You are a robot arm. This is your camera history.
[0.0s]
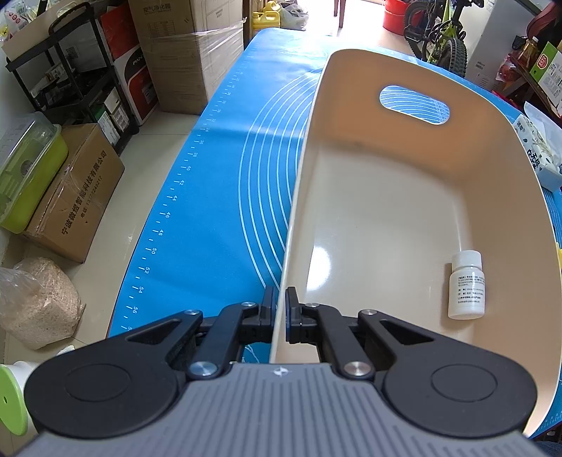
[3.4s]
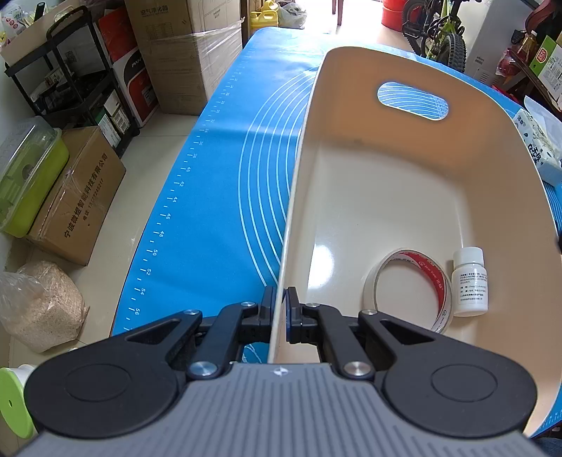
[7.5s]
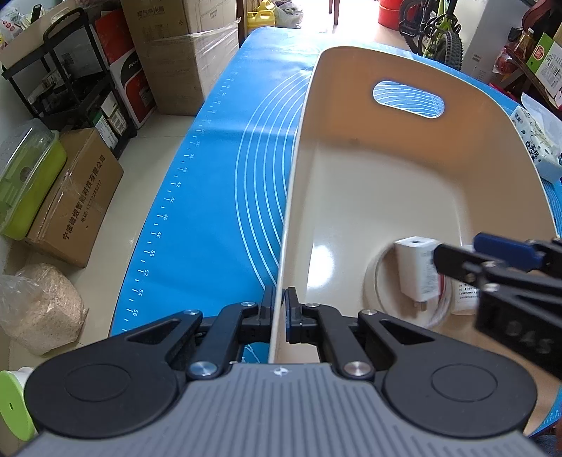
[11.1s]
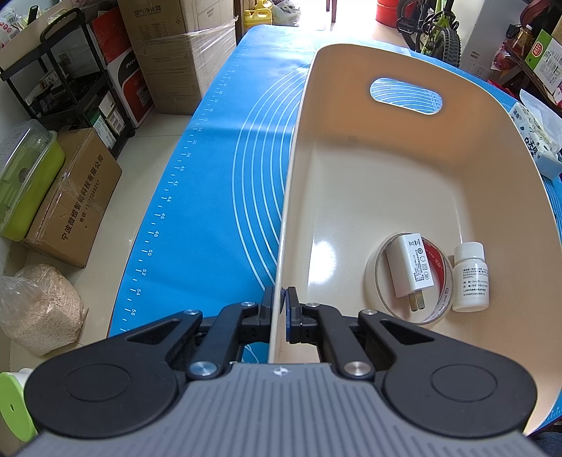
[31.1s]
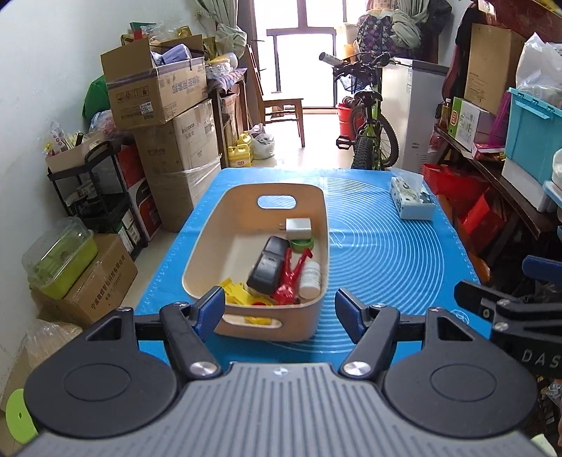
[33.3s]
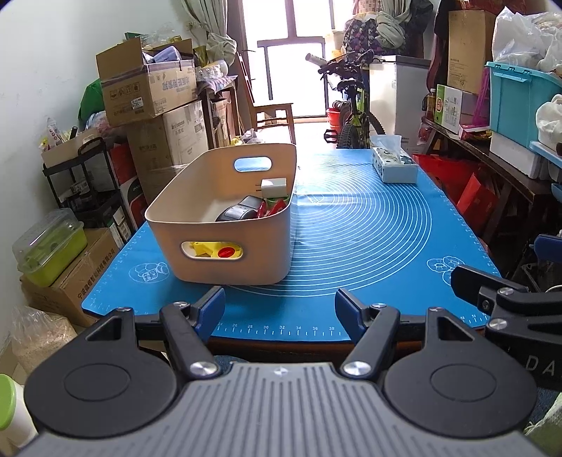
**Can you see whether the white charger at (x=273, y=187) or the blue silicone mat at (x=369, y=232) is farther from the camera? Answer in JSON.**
{"value": "white charger"}

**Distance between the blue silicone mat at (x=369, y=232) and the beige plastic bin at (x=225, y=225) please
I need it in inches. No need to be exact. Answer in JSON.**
{"value_in": 11}

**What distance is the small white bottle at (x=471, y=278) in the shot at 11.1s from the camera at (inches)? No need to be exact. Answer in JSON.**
{"value_in": 7}

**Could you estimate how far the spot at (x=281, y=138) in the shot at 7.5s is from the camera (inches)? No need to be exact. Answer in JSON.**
{"value_in": 12}

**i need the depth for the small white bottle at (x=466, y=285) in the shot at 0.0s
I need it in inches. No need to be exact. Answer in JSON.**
{"value_in": 8}

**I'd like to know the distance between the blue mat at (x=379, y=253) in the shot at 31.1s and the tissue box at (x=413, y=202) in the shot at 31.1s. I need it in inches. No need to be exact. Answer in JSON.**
{"value_in": 7}

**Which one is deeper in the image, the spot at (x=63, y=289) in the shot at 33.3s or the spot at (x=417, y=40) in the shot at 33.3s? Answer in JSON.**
{"value": "spot at (x=417, y=40) in the shot at 33.3s"}

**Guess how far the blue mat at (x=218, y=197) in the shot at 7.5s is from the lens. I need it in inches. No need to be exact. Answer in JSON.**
{"value_in": 10}

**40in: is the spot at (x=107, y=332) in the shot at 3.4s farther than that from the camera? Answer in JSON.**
{"value": false}

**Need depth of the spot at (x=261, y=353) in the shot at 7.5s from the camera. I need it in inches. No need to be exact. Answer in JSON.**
{"value_in": 8}

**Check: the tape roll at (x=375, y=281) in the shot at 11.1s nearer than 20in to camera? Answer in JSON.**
{"value": true}

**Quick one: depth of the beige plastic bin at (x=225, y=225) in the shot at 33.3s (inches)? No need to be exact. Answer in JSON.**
{"value_in": 11}

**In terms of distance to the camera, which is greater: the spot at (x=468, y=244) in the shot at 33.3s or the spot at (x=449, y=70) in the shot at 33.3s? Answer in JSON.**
{"value": "spot at (x=449, y=70) in the shot at 33.3s"}

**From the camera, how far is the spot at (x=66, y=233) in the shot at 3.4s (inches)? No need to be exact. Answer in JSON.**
{"value_in": 23}

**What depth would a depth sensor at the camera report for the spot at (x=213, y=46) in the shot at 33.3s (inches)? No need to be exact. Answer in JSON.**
{"value_in": 65}

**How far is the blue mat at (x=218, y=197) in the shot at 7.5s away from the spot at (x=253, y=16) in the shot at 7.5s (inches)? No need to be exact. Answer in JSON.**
{"value_in": 52}

